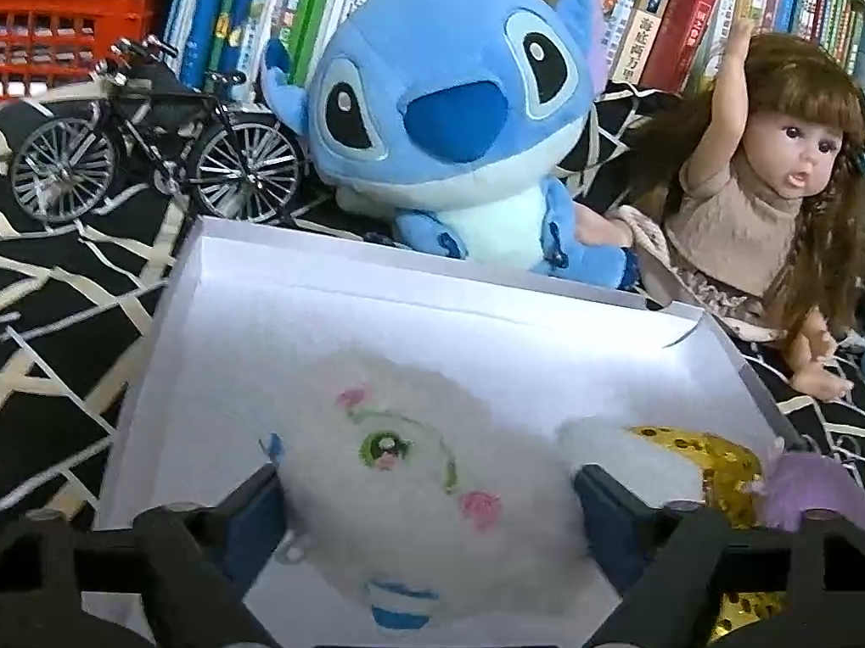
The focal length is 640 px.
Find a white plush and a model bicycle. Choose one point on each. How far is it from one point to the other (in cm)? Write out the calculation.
White plush: at (432, 513), depth ≈ 12.7 cm
Model bicycle: at (229, 157), depth ≈ 34.5 cm
Gap across the image ≈ 18.0 cm
Depth gap = 34.5 − 12.7 = 21.8 cm
Distance = √(gap across the image² + depth gap²) = √(18.0² + 21.8²) = 28.3 cm
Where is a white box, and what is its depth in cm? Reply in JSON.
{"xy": [258, 303], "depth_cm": 29.5}
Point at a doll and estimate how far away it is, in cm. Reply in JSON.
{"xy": [748, 215], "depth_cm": 39.2}
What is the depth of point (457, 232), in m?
0.336
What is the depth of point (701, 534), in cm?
8.9
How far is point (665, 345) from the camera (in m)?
0.368
